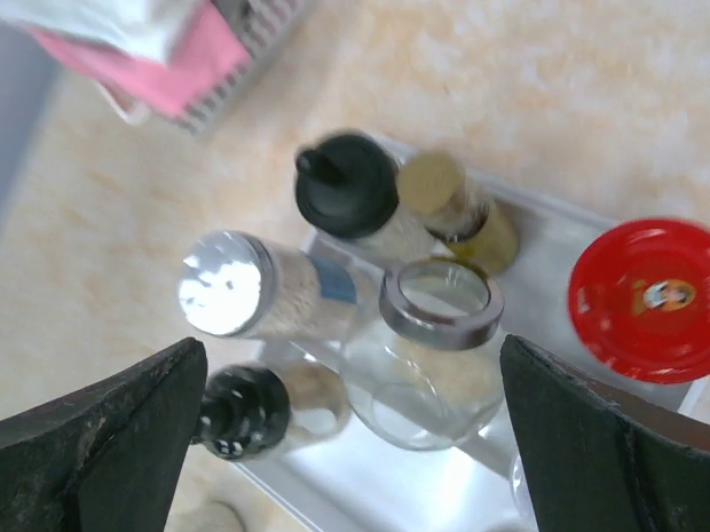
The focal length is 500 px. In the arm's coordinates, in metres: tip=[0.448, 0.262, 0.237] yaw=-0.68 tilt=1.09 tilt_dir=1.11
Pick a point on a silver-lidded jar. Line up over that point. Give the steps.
Silver-lidded jar: pixel (260, 291)
Spot straight below the gripper: (447, 355)
Error right in the picture ≈ -0.084 m
Error up in the picture ≈ 0.031 m
Picture right, in the arm's axes = (cos(yaw), sin(yaw)) = (cos(-0.68), sin(-0.68)) = (0.778, -0.629)
Picture up, in the arm's axes = (-sin(yaw), cos(yaw)) = (0.629, 0.778)
Move = error right × picture right + error up × picture up = -0.084 × (0.778, -0.629) + 0.031 × (0.629, 0.778) = (-0.046, 0.077) m
Target = tip + move = (0.448, 0.262) + (-0.046, 0.077) = (0.402, 0.339) m
Length of the move = √((-0.046)² + 0.077²) = 0.090 m
Lined up before moving (within 0.02 m)? 0.090 ≥ 0.02, so no
